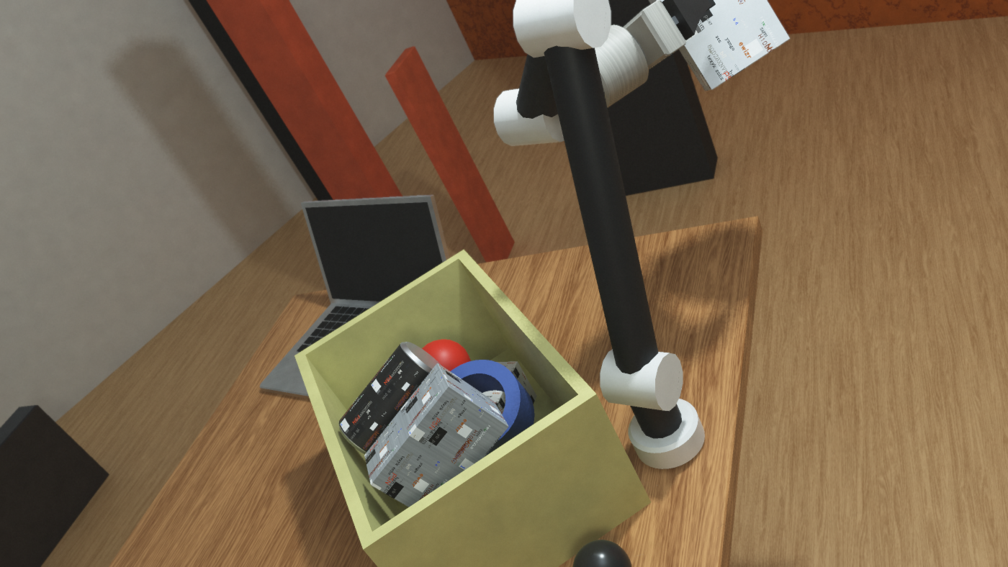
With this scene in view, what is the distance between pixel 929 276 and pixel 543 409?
1.54 meters

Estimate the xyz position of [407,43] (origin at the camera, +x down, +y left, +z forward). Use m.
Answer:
(-1.305, 0.522, 4.601)

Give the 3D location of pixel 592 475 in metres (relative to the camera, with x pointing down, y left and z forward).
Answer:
(0.193, -0.089, 0.850)

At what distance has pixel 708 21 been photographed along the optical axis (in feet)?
3.03

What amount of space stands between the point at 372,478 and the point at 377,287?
0.60 metres

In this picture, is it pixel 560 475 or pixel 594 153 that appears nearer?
pixel 594 153

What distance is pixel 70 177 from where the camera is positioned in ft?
11.52

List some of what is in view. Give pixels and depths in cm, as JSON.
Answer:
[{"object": "can", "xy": [385, 395], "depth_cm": 92.5}]

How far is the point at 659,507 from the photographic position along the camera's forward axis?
0.89 metres

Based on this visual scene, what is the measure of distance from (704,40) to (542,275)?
48.9 cm

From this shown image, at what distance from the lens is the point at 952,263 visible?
2185 millimetres

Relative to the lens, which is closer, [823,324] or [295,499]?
[295,499]

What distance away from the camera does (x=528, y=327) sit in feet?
3.07

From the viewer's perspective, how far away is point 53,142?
3.45 metres

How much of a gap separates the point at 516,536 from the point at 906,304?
165.8cm

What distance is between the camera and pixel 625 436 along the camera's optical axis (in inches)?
38.83

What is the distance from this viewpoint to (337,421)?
39.41 inches
